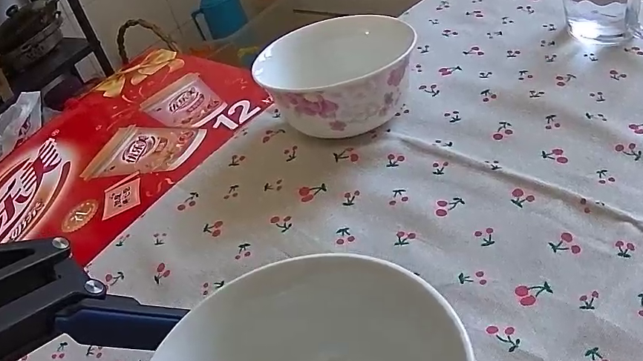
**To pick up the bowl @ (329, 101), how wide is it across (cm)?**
approximately 8.7 cm

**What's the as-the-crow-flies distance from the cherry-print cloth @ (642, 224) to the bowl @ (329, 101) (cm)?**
approximately 19.4 cm

